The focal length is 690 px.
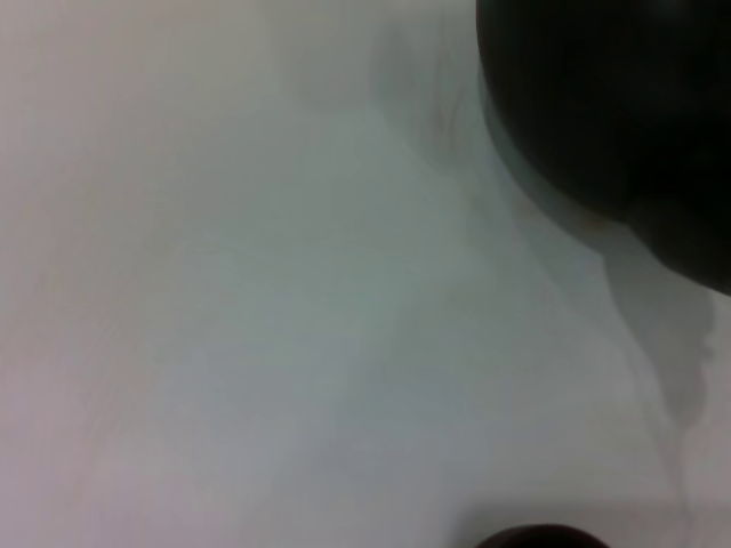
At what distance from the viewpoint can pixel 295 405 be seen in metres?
0.191

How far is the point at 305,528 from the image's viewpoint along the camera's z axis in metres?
0.182

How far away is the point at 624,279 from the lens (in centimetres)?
22.3

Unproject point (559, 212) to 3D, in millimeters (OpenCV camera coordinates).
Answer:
(60, -20, 225)

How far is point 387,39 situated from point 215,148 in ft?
0.230

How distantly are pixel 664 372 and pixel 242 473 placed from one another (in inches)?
5.12

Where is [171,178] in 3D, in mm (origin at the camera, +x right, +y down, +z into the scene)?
(-59, -29, 204)

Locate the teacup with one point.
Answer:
(538, 537)

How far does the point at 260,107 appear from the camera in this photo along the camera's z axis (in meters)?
0.216

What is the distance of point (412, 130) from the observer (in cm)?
22.4

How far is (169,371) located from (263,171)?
6.5 cm

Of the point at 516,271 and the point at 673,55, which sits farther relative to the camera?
the point at 516,271

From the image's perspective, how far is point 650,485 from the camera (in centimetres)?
20.3

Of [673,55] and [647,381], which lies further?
[647,381]

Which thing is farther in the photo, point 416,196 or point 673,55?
point 416,196

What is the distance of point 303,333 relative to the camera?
0.198 meters

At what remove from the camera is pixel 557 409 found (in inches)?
8.08

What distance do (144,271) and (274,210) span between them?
1.62 inches
